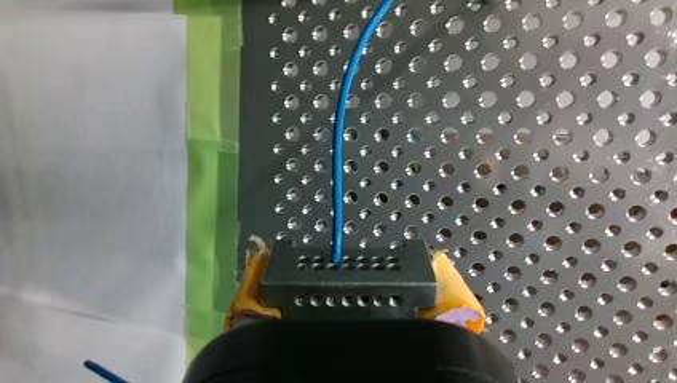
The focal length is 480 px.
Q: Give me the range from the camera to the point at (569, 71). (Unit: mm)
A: It's roughly 257 mm from the lens.
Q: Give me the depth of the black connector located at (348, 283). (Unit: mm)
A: 107 mm or so.
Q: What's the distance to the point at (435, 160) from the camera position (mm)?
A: It's roughly 287 mm from the lens.
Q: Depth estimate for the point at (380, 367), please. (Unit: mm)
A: The point at (380, 367) sits about 74 mm away.
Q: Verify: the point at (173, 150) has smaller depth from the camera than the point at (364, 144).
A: no
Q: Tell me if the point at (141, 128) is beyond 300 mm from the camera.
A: yes
